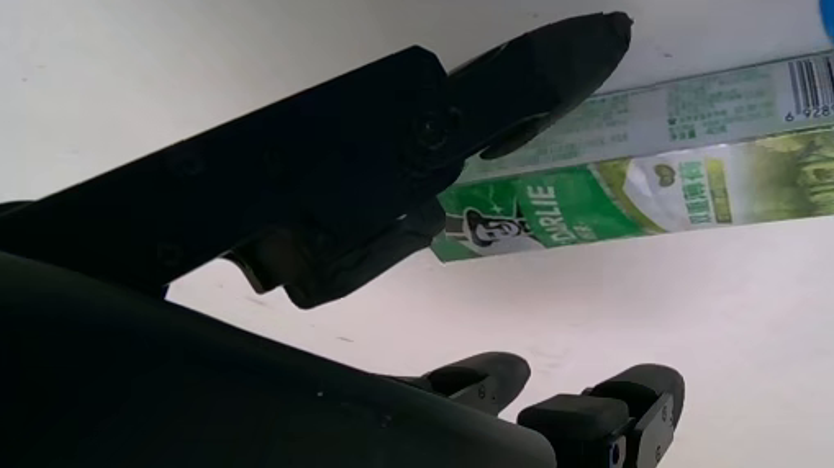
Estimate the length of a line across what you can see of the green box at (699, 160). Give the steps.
Physical size ≈ 4.1 cm
Edge pixels: (690, 79), (707, 227)
Size in pixels = sqrt((707 - 690)^2 + (227 - 79)^2) = 149 px
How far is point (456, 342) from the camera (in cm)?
33.8
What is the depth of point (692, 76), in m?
0.176
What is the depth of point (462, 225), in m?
0.196
